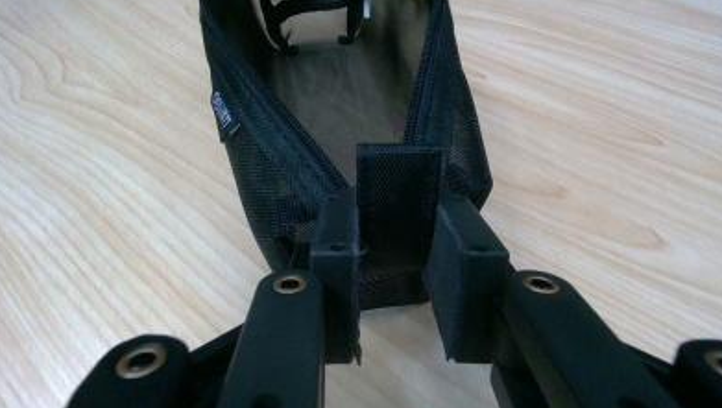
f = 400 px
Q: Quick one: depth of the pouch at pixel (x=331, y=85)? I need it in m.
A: 0.240 m
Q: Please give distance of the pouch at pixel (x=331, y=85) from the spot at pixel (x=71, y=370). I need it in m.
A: 0.186 m
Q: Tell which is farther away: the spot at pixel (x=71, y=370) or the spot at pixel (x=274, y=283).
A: The spot at pixel (x=71, y=370)
